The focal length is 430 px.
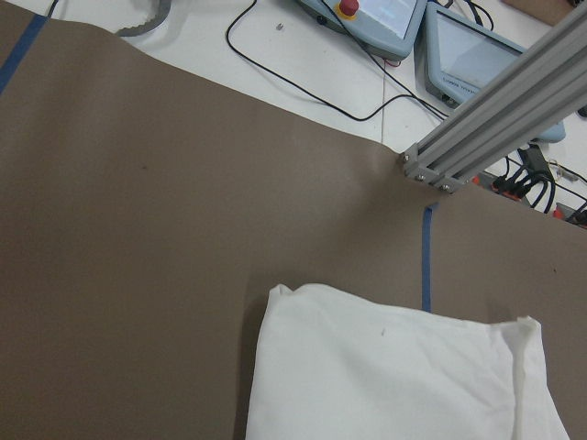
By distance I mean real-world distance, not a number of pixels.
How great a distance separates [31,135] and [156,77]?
11.7cm

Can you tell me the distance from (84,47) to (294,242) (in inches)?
9.69

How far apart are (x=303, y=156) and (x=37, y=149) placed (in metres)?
0.221

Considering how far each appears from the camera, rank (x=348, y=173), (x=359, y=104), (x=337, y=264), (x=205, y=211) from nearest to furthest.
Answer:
1. (x=205, y=211)
2. (x=337, y=264)
3. (x=348, y=173)
4. (x=359, y=104)

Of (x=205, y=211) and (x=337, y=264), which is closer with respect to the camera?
(x=205, y=211)

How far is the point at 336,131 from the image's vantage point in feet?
1.454

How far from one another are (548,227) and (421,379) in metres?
0.288

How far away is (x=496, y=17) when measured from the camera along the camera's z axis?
3.031 feet

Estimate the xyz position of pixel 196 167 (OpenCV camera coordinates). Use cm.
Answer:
(-8.2, -4.7, 36.0)

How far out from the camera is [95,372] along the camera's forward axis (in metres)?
0.270

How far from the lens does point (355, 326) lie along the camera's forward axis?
356mm

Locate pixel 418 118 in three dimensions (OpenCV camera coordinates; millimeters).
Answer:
(198, -165, 677)

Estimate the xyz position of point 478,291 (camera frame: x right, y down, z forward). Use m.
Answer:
(0.186, 0.070, 0.431)

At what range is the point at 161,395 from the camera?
0.918ft

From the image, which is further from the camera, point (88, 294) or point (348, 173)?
point (348, 173)

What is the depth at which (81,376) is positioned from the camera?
266mm

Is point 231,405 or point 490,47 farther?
point 490,47

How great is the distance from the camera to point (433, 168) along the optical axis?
0.441m

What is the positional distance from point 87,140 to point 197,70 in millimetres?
246

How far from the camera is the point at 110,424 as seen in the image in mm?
262

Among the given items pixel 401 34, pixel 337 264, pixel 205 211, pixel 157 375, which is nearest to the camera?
pixel 157 375

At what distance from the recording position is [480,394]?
37.8 centimetres

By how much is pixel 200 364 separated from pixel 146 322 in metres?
0.048
